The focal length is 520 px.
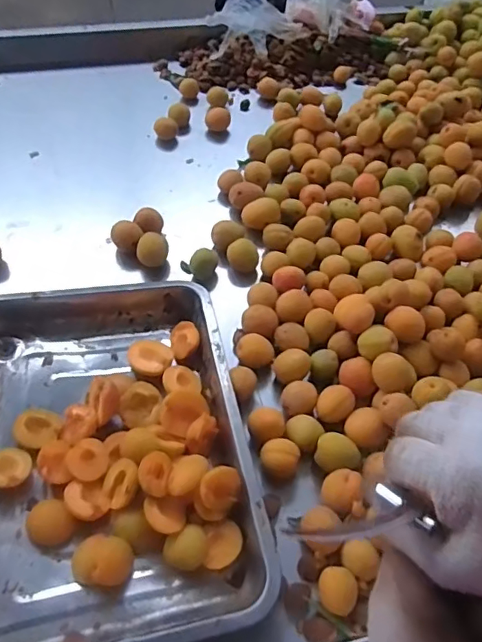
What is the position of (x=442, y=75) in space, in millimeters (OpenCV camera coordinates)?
(370, -449, 911)

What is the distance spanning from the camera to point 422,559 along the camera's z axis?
26.7 centimetres

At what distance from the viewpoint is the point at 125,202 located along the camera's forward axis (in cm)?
73.3

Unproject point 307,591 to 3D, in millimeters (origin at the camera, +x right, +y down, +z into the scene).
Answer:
(55, 224, 439)

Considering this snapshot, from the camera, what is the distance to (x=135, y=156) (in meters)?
0.801

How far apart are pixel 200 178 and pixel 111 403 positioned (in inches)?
15.94

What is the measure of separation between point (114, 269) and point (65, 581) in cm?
36.5

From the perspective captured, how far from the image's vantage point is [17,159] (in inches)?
30.66

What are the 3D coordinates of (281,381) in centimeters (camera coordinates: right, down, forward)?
(4.3, 6.3, 55.1)

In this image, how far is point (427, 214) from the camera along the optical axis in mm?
679

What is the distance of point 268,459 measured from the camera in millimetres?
484

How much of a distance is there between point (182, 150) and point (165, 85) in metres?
0.185

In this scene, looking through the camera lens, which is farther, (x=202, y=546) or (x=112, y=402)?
(x=112, y=402)

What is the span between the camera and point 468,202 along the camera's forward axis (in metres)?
0.729

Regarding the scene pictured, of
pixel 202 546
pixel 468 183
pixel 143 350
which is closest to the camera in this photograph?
pixel 202 546

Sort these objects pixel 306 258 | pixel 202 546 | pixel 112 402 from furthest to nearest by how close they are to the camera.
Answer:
pixel 306 258, pixel 112 402, pixel 202 546

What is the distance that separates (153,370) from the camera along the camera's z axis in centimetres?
54.5

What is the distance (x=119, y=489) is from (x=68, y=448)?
2.50 inches

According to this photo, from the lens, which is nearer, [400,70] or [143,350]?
[143,350]

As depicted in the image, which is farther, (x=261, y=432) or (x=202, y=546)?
(x=261, y=432)

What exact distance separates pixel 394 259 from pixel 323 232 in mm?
98

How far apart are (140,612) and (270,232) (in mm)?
441

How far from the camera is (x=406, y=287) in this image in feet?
1.852
